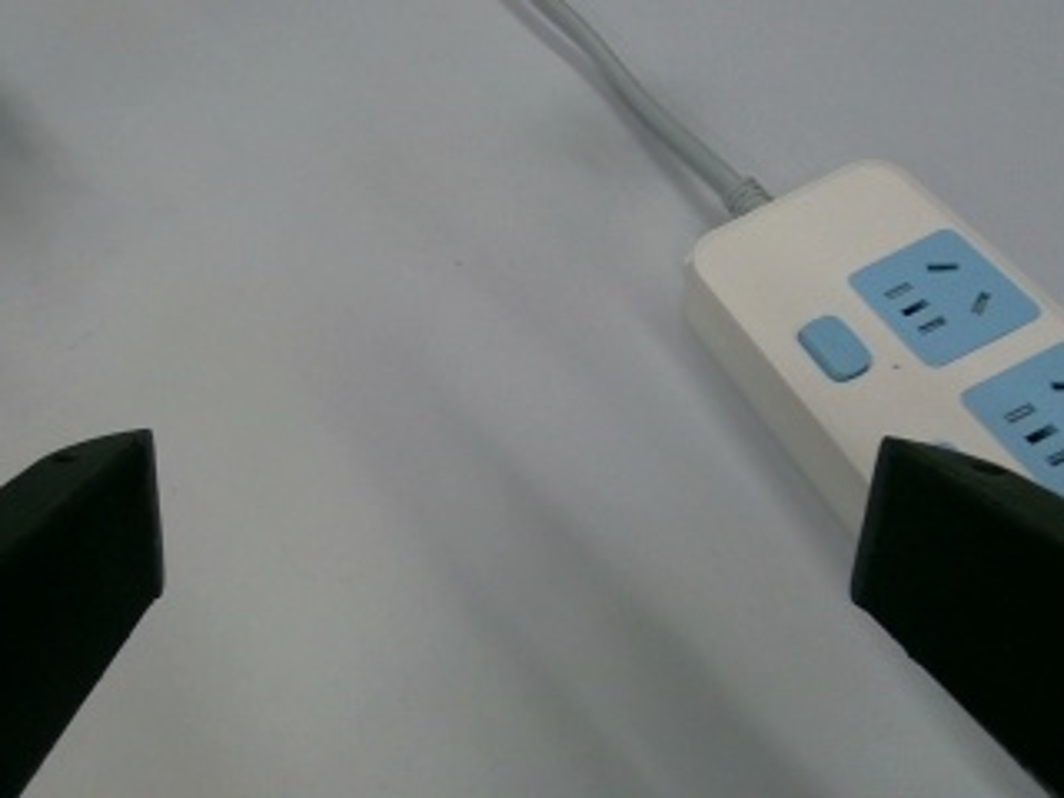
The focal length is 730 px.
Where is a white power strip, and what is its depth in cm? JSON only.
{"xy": [879, 330], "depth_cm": 19.0}
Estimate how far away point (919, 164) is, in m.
0.241
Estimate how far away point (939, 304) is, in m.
0.190
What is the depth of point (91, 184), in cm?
31.9
